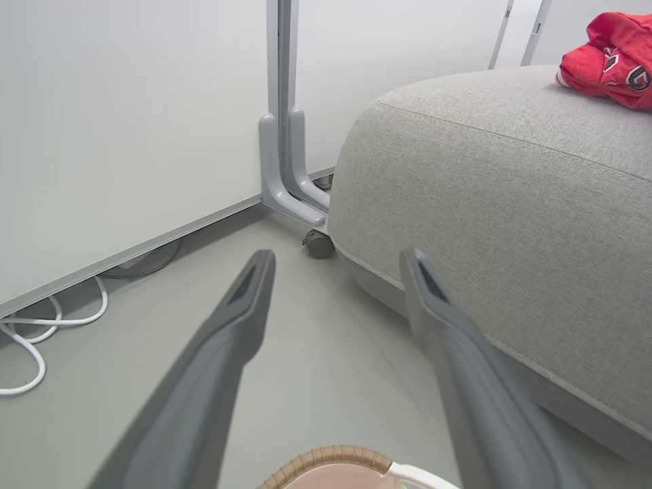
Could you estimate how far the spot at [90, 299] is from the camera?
about 55.1 cm
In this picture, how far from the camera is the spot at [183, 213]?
about 58.8 cm
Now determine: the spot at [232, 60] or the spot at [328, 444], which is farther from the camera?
the spot at [232, 60]
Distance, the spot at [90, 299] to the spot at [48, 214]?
about 17.6 cm
